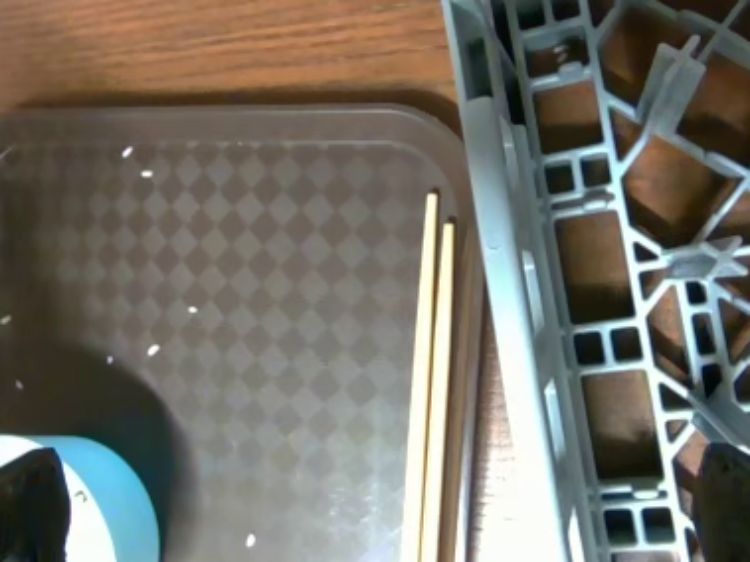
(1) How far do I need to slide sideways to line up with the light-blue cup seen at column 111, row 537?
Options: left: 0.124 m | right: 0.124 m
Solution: left: 0.124 m
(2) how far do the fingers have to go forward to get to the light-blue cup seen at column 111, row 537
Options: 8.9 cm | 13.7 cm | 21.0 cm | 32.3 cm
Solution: 13.7 cm
